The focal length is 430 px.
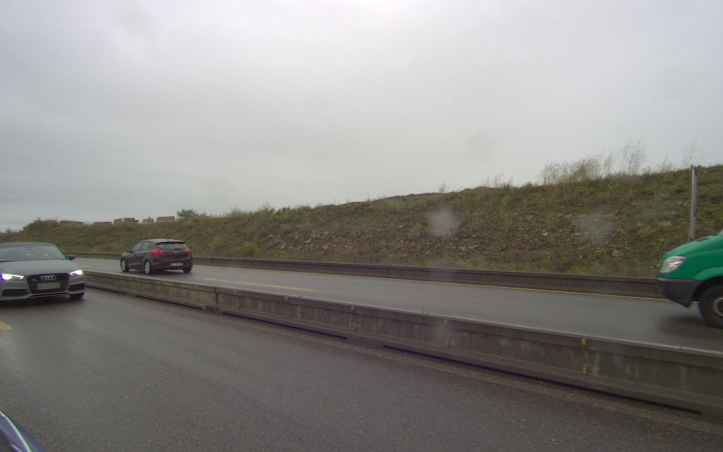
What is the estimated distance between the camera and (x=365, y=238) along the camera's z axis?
26732 millimetres

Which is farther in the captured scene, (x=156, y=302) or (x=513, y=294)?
(x=513, y=294)

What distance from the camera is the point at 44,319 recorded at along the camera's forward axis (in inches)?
318

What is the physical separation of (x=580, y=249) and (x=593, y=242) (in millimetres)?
724

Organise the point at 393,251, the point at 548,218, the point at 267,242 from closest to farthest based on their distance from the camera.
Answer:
the point at 548,218 < the point at 393,251 < the point at 267,242

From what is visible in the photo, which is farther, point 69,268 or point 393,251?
point 393,251

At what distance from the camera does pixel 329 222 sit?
3152 centimetres

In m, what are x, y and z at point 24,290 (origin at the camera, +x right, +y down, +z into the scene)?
(-7.78, 1.44, 9.79)

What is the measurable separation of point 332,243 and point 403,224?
4960mm

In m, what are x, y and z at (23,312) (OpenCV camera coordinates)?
(-7.29, 1.82, 9.14)

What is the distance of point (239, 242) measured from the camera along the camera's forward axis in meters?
35.4

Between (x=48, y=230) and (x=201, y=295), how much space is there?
228 feet

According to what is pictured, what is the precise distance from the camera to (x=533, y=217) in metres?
21.4

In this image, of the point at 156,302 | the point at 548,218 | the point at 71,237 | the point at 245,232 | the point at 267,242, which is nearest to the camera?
the point at 156,302

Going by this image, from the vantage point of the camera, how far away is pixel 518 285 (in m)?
12.0

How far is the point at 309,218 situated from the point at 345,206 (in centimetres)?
301

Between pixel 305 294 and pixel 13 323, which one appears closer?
pixel 13 323

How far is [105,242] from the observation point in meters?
50.4

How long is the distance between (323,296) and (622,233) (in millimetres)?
13553

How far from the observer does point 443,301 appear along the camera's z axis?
9.85 metres

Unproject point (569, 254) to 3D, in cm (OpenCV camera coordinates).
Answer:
(857, 116, 1760)

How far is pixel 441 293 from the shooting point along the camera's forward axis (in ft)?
36.0

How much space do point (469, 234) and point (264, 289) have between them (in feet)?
42.8
